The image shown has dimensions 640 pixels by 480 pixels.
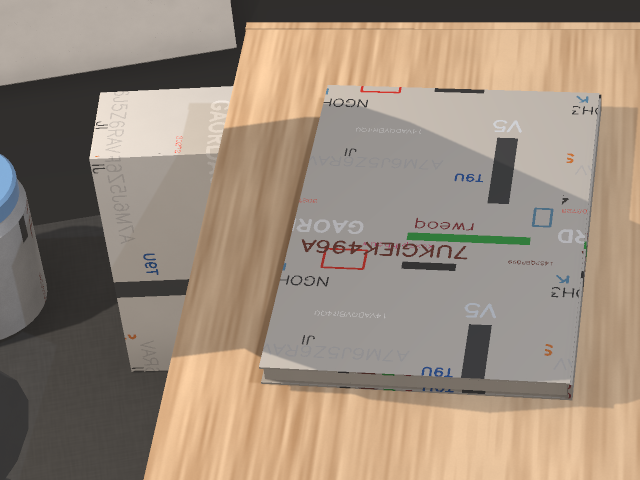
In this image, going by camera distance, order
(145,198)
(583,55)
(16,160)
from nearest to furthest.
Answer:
1. (583,55)
2. (145,198)
3. (16,160)

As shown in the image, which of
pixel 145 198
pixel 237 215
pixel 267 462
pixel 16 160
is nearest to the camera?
pixel 267 462

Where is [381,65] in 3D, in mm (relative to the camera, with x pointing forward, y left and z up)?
(1174, -32, 92)

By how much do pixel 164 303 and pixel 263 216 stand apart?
25.3 cm

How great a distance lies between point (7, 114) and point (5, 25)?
0.346 feet

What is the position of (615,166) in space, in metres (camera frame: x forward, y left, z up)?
(1.098, -0.145, 0.036)

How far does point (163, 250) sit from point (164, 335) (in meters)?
0.069

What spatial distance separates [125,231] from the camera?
4.244ft

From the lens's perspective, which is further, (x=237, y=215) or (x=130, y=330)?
(x=130, y=330)

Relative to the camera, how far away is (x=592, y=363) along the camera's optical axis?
0.999m

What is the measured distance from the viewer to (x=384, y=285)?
1033mm

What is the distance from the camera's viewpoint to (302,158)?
3.683 feet

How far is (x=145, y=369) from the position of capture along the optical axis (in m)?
1.369

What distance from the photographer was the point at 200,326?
3.406 feet

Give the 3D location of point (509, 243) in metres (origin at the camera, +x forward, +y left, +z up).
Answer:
(1.047, -0.089, -0.002)

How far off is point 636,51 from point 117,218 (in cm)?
31.9

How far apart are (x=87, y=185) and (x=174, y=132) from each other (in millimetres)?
1286

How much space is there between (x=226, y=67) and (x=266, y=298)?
165.4 centimetres

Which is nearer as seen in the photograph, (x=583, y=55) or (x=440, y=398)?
(x=440, y=398)

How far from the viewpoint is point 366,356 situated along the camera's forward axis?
0.999m

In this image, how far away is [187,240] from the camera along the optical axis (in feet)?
4.255

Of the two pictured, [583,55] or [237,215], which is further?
[583,55]

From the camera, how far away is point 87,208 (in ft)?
8.238
